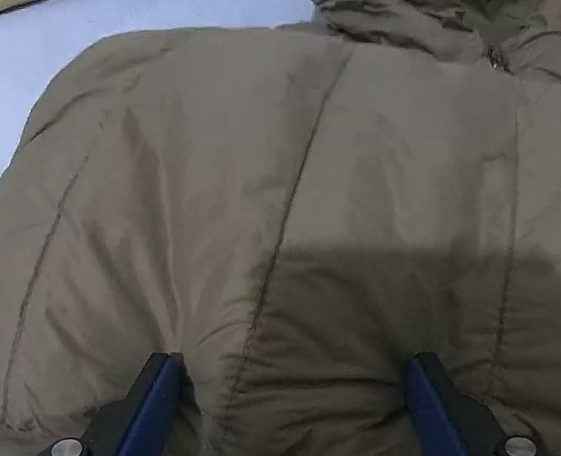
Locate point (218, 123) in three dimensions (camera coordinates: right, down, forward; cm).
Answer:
(-2.1, -3.6, 14.4)

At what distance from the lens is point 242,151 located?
0.137 meters

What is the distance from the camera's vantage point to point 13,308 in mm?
114

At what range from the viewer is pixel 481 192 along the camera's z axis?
0.417 feet

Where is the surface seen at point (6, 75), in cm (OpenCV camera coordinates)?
(-21.1, -11.9, 27.3)

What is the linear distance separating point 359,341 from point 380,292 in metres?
0.014

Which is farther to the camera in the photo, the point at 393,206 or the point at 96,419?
the point at 393,206

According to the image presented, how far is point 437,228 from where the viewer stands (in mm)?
121

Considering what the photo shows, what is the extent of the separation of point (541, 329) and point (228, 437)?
0.284 ft

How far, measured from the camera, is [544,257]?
0.361 ft

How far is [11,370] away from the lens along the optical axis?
0.346 feet

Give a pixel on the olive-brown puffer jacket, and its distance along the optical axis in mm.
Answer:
[368, 199], 125 mm

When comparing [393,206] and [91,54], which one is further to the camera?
[91,54]

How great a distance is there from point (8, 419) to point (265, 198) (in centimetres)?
10.2

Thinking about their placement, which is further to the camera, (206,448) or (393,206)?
(393,206)

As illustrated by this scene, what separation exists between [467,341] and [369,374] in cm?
2.8

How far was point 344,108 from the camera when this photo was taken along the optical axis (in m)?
0.148

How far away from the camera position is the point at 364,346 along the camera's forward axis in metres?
0.106
